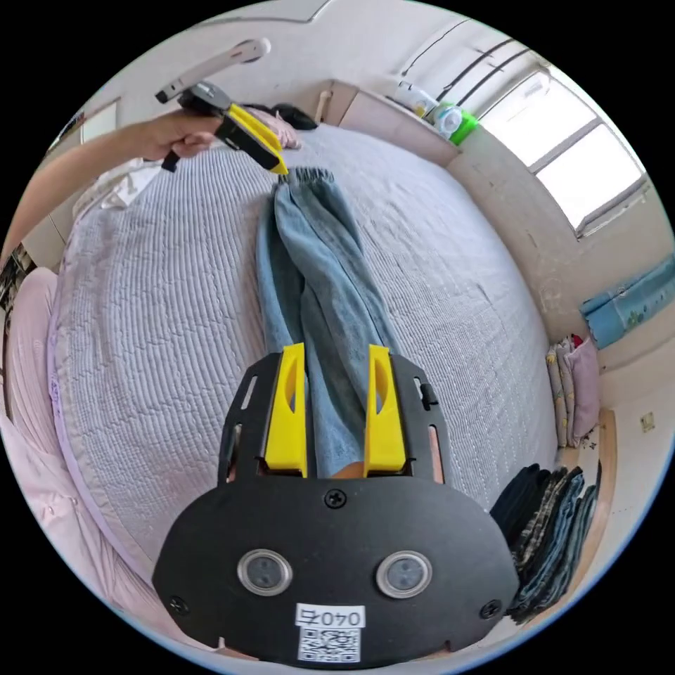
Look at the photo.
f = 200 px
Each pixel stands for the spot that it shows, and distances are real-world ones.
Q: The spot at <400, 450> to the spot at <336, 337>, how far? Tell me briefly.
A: About 120 mm, straight-line.
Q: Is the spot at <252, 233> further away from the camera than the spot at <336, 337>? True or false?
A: true
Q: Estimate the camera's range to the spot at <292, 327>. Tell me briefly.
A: Estimated at 181 mm.
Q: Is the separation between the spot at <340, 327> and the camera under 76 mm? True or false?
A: false
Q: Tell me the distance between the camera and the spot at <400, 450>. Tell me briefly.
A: Roughly 62 mm.
